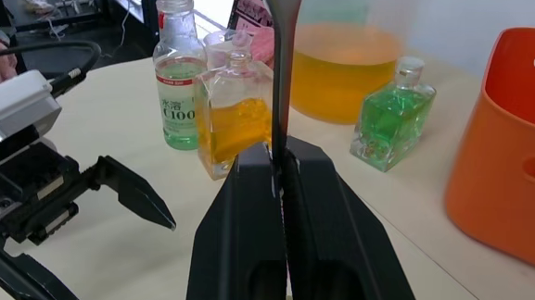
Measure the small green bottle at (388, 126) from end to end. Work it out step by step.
Physical size ≈ 13.8 cm
Opposite edges: (374, 166), (414, 57)
Size in pixels = √((414 − 374)² + (166 − 57)²) = 116 px
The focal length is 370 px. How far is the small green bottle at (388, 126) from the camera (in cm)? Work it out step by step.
Distance from the camera = focal length × physical size / size in pixels = 370 × 13.8 / 116 = 44.0 cm
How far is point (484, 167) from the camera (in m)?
0.32
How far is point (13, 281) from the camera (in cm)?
19.1
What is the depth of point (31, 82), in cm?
20.3
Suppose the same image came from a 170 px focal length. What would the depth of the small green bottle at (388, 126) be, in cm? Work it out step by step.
Distance from the camera = focal length × physical size / size in pixels = 170 × 13.8 / 116 = 20.2 cm
